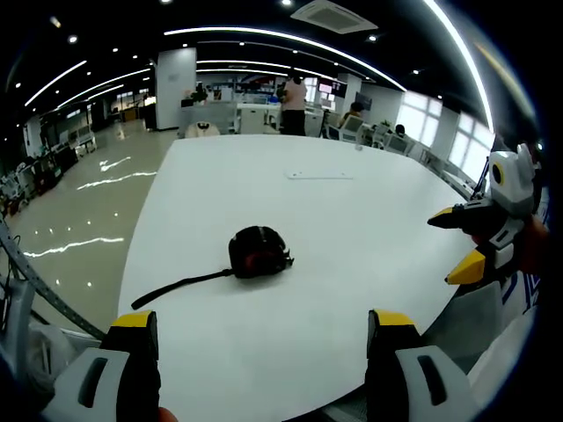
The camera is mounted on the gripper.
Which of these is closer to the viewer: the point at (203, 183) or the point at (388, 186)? Depth-wise, of the point at (203, 183) and the point at (388, 186), the nearer is the point at (203, 183).
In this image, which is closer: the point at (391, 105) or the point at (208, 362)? Of the two, the point at (391, 105) and the point at (208, 362), the one nearest the camera is the point at (208, 362).
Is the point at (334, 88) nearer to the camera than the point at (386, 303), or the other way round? For the point at (386, 303) versus the point at (334, 88), closer to the camera is the point at (386, 303).
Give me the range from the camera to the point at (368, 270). The z-distance from the camera to the point at (368, 270) is 34.0 cm.
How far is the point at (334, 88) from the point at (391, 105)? From the point at (334, 88) to the point at (391, 105) it is 289.2 cm.
